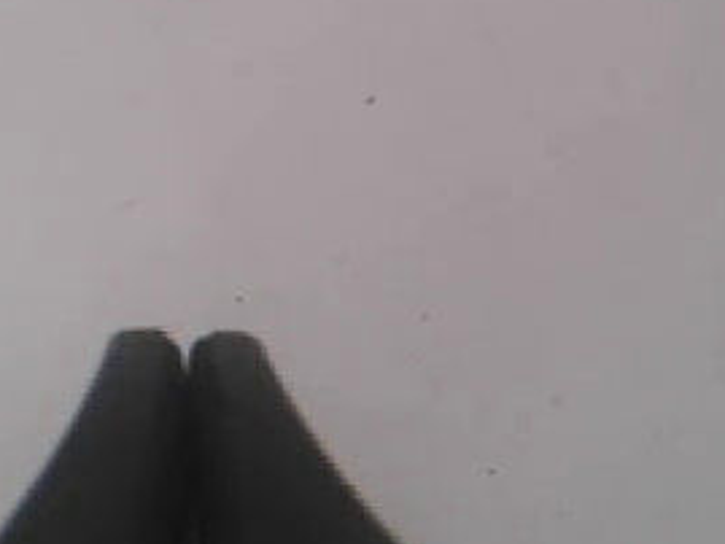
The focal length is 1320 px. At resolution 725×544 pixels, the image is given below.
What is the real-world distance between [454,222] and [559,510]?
5.6 centimetres

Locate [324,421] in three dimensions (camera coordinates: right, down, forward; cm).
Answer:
(-0.8, 2.8, 26.1)

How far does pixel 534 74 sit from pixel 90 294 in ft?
0.313

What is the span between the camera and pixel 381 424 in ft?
0.857

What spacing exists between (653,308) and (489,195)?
0.116ft

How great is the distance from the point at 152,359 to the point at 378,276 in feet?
0.485

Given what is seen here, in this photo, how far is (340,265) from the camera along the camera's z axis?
0.258 m

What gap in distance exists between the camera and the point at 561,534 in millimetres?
262

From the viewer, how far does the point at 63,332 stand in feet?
0.855

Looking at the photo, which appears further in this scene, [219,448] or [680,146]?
[680,146]

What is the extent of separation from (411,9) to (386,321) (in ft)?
0.195

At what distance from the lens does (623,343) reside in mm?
258

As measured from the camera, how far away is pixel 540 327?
0.258 meters

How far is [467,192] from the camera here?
256 millimetres

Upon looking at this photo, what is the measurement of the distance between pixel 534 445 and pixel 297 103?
77 millimetres

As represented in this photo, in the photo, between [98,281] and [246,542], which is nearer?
[246,542]

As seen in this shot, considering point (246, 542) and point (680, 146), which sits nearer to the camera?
point (246, 542)

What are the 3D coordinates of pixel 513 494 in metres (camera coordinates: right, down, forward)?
(0.027, 0.041, 0.262)

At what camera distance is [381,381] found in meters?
0.260

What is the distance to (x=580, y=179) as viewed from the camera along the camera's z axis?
255mm

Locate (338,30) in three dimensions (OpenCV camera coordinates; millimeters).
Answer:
(-4, -46, 253)
